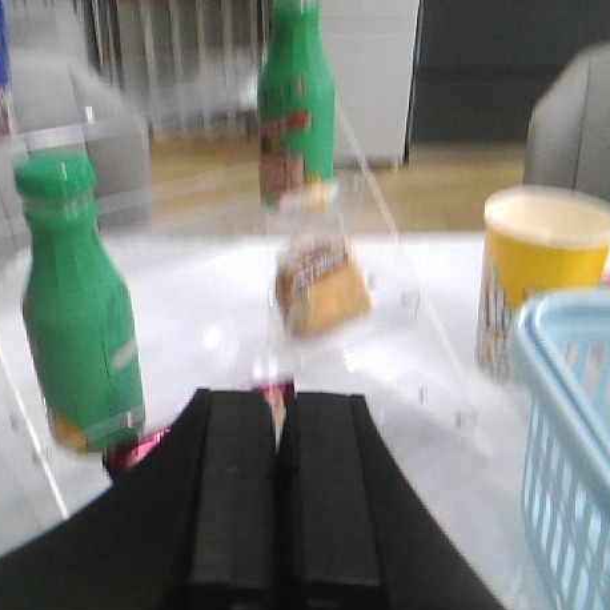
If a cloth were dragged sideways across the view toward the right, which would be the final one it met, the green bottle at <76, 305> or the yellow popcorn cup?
the yellow popcorn cup

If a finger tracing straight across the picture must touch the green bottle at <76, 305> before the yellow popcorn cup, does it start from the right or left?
left

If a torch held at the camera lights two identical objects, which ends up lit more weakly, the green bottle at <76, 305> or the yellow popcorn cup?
the yellow popcorn cup

